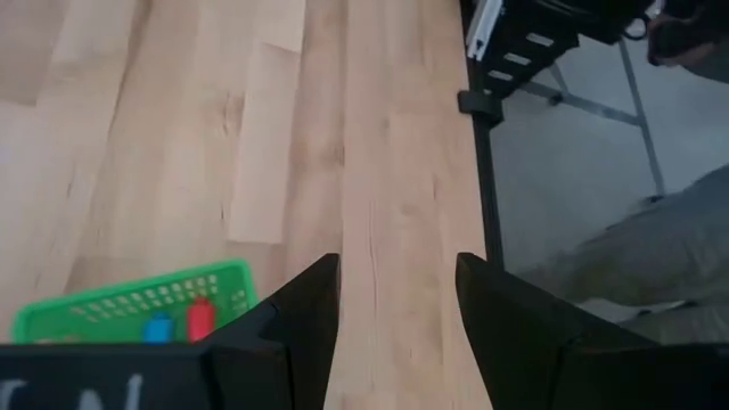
> For a narrow frame that holds only half the photo, right or left, which half should go in so the part of the green basket @ (x=103, y=314) is excluded?
A: right B: left
A: right
> Which way should a virtual pan shift the view, right or left, so that the red marker @ (x=201, y=312) drifts toward the edge?
A: left B: right
B: right
> If I nudge the red marker @ (x=201, y=312) horizontally to decrease its separation from the gripper, does it move left or right?
A: left B: right
B: right
